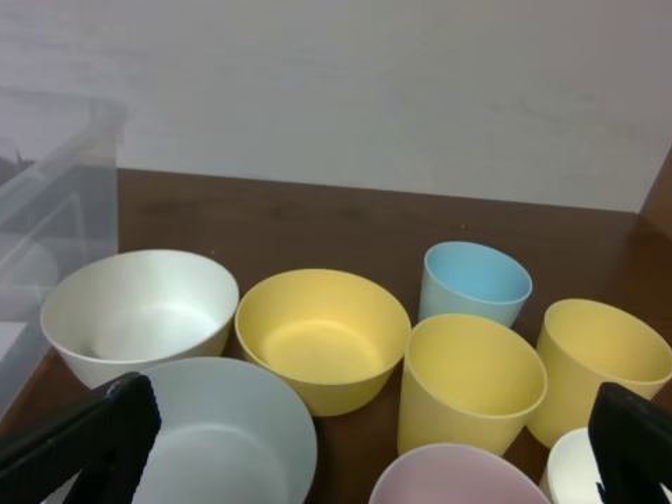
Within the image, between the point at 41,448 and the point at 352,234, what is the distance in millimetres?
445

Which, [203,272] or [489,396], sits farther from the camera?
[203,272]

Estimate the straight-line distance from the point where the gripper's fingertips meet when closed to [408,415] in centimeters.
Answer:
15.8

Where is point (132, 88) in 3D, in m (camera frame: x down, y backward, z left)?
(-0.190, -0.541, 0.236)

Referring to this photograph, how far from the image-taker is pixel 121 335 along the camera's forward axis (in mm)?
339

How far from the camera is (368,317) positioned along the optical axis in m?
0.355

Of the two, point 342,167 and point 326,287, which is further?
point 342,167

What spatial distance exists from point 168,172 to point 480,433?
1.677 ft

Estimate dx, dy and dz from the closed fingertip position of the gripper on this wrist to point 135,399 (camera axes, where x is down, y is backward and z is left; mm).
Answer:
(-5, 2, 46)

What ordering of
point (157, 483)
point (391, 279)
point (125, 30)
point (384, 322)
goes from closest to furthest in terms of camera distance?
point (157, 483), point (384, 322), point (391, 279), point (125, 30)

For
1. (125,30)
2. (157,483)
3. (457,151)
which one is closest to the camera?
(157,483)

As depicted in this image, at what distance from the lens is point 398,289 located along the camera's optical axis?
42.9cm

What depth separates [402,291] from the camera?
0.425 metres

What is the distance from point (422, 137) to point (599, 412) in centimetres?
52.9

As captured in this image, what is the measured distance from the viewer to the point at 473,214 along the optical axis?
58.7 cm

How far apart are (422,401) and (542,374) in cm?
6.6

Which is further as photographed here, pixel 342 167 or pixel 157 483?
pixel 342 167

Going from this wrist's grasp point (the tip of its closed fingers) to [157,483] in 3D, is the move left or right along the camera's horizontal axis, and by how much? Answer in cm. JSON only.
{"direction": "left", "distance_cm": 10.1}

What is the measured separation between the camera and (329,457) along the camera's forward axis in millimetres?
272

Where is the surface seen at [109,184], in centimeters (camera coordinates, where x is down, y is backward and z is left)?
(-5.4, -37.5, 18.0)

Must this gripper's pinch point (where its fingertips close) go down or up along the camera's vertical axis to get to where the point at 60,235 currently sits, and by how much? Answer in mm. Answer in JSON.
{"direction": "up", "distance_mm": 45}

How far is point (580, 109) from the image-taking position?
1.855 ft

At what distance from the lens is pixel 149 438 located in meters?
0.097

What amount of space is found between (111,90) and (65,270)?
30.2 cm

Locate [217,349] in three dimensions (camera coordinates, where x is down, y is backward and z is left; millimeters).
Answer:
(63, -299, 76)

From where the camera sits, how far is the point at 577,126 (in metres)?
0.577

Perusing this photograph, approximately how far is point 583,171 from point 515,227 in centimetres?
14.6
